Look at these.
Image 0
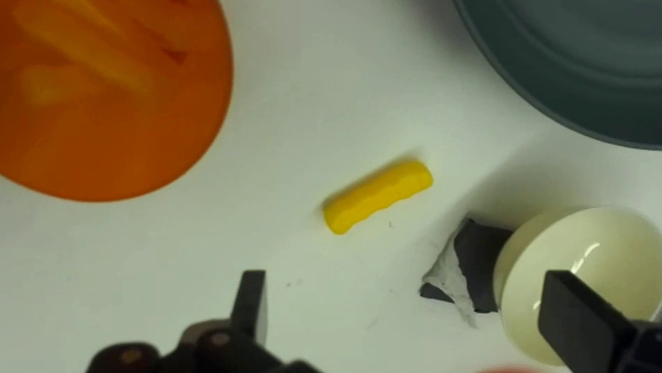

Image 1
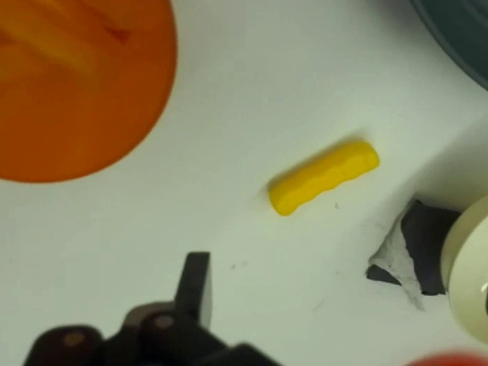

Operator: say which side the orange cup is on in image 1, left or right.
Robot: left
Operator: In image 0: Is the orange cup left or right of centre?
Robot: left
